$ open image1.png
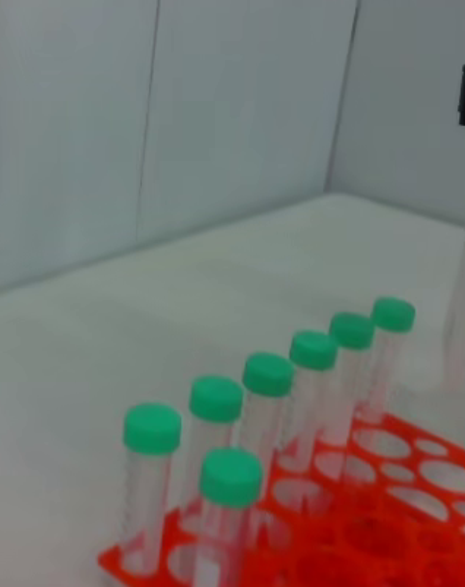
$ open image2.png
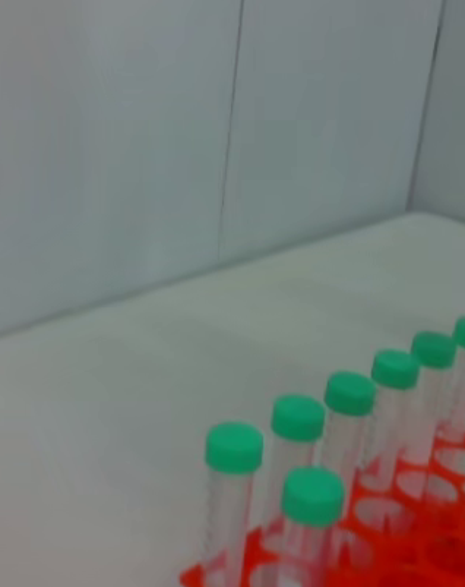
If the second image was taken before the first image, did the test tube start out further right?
Yes.

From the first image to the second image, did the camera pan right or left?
Left.

